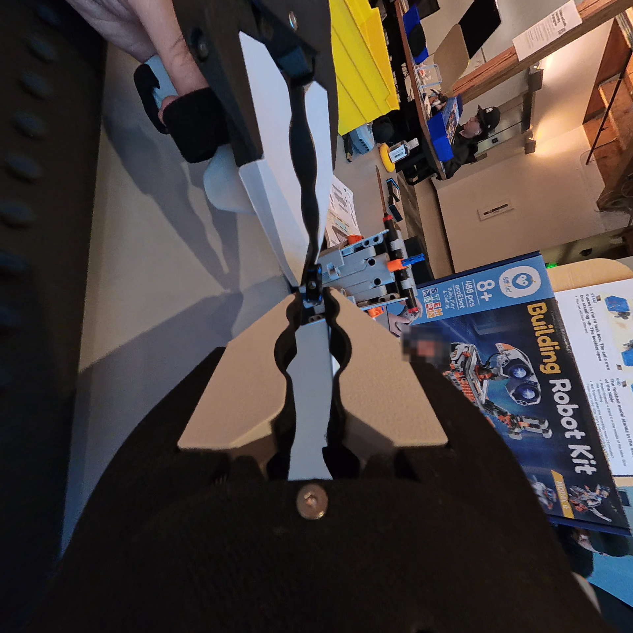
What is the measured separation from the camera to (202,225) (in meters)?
0.200

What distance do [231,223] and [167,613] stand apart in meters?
0.227

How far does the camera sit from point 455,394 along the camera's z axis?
7.7 cm

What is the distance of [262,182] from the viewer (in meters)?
0.114

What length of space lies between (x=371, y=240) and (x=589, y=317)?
439 mm

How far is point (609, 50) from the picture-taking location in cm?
438.3

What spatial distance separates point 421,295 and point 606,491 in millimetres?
302

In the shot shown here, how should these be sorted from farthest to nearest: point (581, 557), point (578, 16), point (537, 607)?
1. point (578, 16)
2. point (581, 557)
3. point (537, 607)

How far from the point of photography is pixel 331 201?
379 millimetres

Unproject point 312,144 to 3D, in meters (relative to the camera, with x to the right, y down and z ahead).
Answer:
(-0.002, -0.088, 0.136)

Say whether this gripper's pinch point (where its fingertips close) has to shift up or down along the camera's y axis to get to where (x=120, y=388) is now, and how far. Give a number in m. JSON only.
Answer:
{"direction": "down", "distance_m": 0.051}

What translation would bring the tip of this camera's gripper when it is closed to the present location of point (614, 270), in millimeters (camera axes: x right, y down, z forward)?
(462, -58, 258)

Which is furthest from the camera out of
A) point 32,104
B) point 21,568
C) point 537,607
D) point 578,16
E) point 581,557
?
point 578,16

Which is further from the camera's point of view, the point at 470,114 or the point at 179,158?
the point at 470,114

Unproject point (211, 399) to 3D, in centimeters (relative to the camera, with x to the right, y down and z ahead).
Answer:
(-3.0, 2.3, 7.5)

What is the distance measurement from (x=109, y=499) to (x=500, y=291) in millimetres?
441

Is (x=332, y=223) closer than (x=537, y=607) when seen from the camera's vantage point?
No

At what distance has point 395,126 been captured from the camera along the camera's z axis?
2.153m

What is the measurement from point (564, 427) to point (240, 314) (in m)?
0.388

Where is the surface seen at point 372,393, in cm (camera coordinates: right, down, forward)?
(1.6, 2.2, 7.7)

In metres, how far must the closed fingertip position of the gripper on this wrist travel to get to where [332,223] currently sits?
0.230

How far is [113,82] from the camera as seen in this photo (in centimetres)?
16.9

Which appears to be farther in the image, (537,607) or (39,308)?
(39,308)

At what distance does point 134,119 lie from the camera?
175mm

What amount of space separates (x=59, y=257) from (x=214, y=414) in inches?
4.25

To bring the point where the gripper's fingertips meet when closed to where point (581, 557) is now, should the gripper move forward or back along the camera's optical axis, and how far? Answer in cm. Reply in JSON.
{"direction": "forward", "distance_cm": 143.8}

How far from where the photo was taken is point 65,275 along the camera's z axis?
116 mm
